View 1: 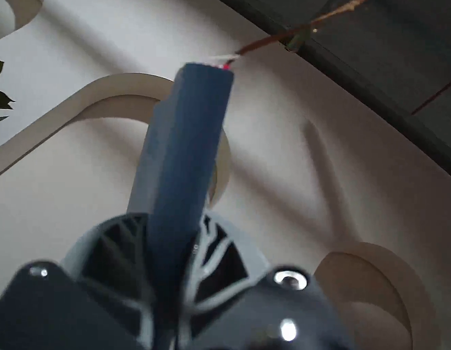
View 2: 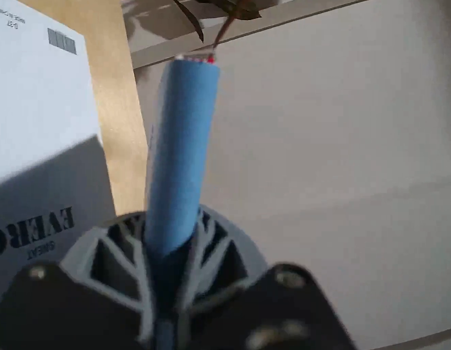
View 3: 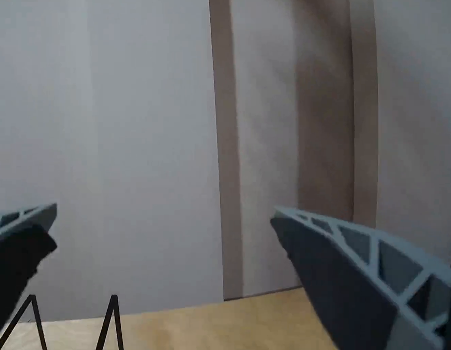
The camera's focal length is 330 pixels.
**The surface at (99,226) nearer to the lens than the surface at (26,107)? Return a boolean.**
False

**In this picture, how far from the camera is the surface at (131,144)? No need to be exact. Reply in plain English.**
Maybe 1.3 metres.

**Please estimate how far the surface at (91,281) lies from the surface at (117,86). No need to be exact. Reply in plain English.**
Roughly 1.0 metres.

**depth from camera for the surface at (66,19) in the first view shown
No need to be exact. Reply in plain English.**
Its depth is about 1.5 metres.

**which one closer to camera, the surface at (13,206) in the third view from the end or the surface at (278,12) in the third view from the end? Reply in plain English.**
Looks like the surface at (13,206) in the third view from the end.

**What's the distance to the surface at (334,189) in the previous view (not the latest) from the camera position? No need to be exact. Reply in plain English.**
It's about 1.4 metres away.

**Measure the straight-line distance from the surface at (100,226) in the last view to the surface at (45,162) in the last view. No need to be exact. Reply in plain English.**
Roughly 0.4 metres in a straight line.

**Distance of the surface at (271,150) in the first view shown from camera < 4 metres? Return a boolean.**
True

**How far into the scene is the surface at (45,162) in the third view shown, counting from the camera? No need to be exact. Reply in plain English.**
About 1.4 metres.

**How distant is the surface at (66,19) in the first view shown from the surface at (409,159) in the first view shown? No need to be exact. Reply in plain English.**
The distance is about 2.1 metres.

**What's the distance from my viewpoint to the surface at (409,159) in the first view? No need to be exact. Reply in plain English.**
Looks like 2.0 metres.

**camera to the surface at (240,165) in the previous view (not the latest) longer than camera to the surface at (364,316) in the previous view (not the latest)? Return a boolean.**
True

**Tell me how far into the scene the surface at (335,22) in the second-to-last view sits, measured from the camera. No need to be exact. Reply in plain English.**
About 1.4 metres from the camera.

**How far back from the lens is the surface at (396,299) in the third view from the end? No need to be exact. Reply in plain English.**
I'd say 1.8 metres.

